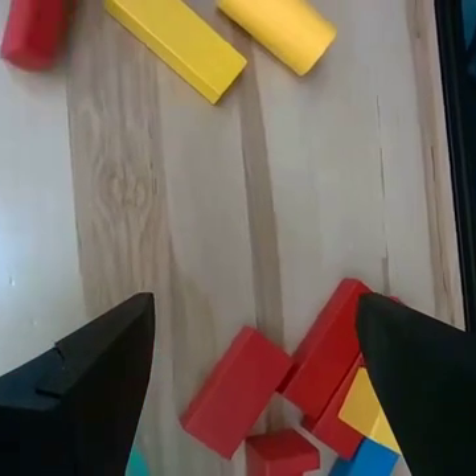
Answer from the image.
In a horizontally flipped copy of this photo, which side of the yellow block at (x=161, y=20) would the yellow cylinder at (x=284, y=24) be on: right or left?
Left
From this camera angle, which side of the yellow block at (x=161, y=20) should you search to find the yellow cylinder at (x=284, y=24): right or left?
Right
